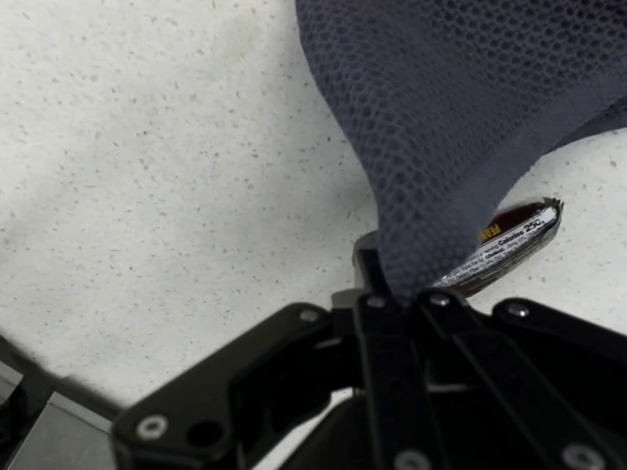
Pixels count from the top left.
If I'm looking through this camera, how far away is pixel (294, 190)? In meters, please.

0.275 m.

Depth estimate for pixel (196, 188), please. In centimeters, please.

27.3 cm.

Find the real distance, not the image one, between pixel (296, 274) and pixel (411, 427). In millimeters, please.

236 mm.

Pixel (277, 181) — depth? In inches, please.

10.7 in.

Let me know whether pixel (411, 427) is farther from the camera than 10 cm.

No.

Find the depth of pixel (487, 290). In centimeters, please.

32.3 cm.

